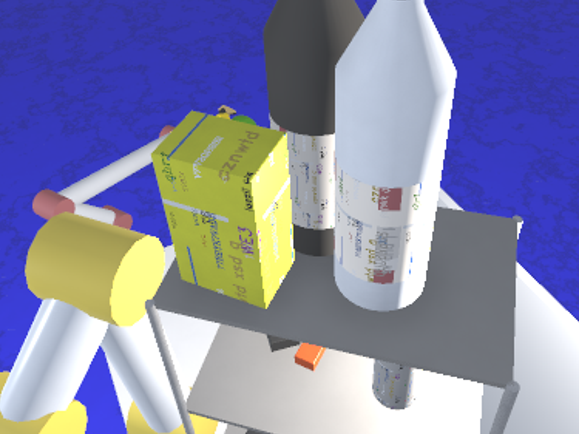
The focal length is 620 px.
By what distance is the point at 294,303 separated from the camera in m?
0.596

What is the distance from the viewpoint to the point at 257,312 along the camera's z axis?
1.936ft

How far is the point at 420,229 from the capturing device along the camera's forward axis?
52.0cm

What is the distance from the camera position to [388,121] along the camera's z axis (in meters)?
0.433

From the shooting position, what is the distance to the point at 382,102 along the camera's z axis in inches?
16.68

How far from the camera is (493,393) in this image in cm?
138.4

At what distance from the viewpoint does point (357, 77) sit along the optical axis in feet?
1.408

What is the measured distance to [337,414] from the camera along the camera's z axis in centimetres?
73.4

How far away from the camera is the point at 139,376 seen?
30.98 inches
